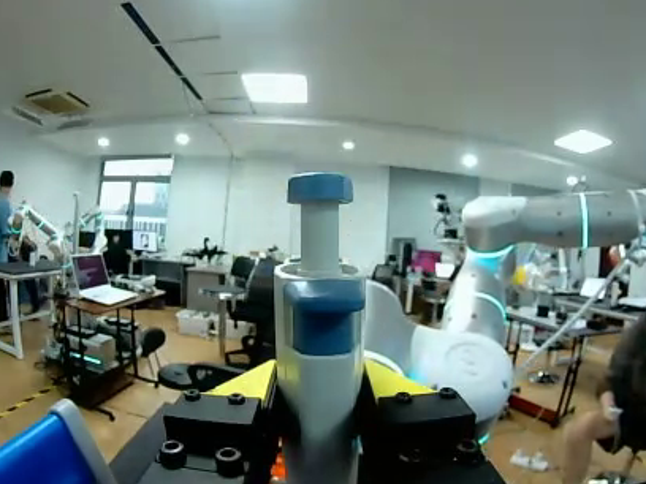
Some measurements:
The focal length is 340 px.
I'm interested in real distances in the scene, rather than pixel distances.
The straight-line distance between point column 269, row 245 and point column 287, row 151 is 1511 millimetres.
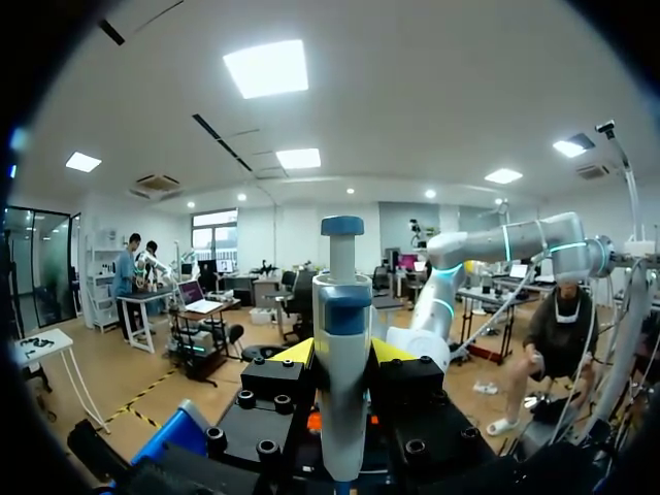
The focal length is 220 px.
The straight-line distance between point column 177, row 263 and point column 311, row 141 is 2436 millimetres.
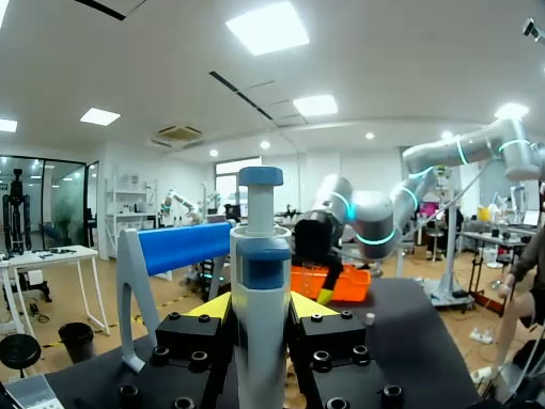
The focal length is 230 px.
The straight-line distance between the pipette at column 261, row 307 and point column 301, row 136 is 4746 millimetres.
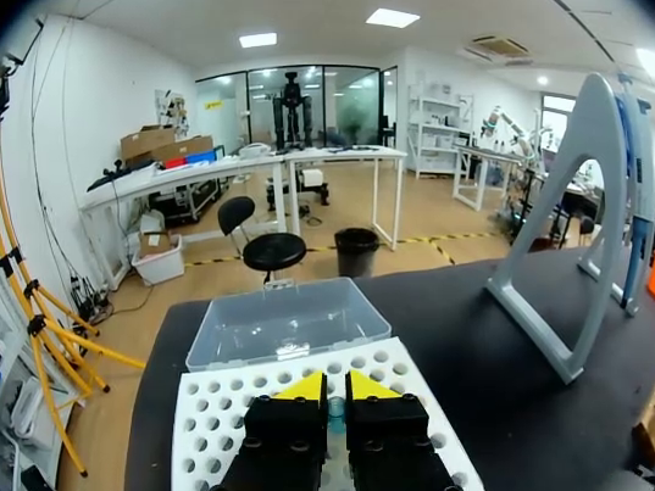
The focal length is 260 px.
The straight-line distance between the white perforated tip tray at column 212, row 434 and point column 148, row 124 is 3823 millimetres.
